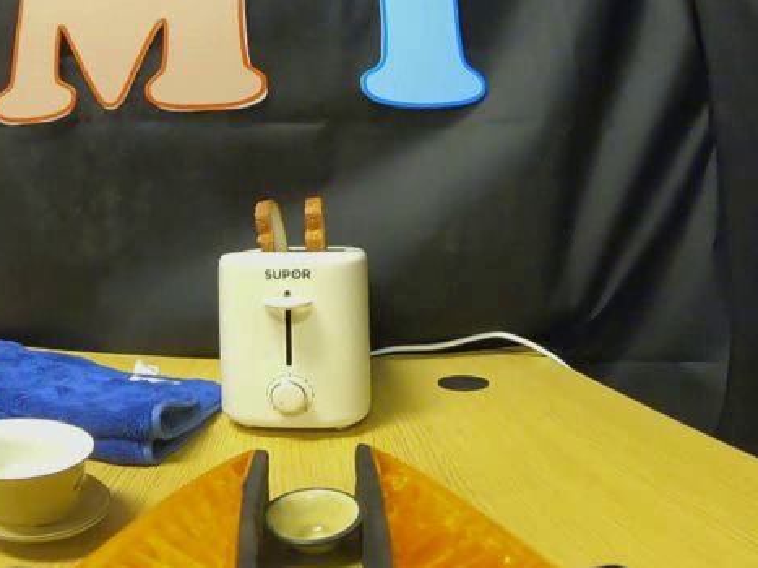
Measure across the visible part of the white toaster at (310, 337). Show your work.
Actual size ≈ 12.8 cm
Edges: (219, 337), (369, 337)
Size in pixels = 369 - 219 = 150 px
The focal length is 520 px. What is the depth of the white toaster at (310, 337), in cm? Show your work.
Depth = focal length × actual size / size in pixels = 520 × 12.8 / 150 = 44.4 cm
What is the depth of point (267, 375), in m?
0.42
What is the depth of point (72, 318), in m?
0.71
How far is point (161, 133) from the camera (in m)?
0.67
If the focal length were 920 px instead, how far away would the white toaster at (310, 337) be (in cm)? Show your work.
Depth = focal length × actual size / size in pixels = 920 × 12.8 / 150 = 78.5 cm
